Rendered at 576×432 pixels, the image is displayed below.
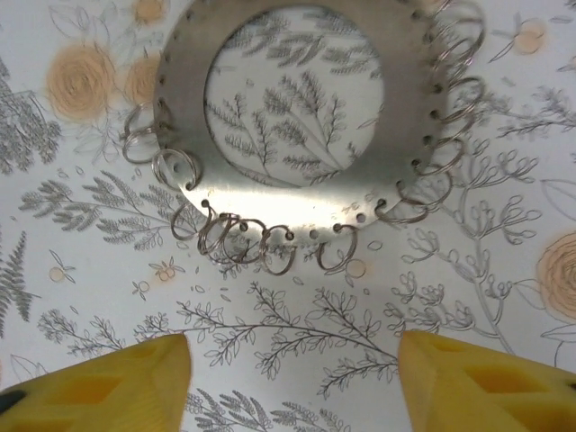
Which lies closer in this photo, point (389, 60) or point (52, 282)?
point (389, 60)

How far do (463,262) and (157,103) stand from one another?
165mm

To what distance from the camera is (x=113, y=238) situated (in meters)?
0.184

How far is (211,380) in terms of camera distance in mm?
176

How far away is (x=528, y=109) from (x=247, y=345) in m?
0.168

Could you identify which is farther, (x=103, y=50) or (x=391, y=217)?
(x=103, y=50)

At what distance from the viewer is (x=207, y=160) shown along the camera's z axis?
0.567 ft

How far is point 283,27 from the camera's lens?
16.8cm

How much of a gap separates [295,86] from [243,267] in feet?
0.298

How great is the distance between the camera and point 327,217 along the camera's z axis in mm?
164

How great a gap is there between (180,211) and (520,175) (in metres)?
0.158

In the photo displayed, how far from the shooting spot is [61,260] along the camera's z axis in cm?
18.9

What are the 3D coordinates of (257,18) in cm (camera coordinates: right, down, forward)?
(-1.6, -9.6, 17.0)

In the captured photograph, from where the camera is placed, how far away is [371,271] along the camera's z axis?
0.163 metres

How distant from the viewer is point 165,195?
0.587 feet

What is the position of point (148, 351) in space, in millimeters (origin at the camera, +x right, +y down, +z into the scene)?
(-32, 31, 79)
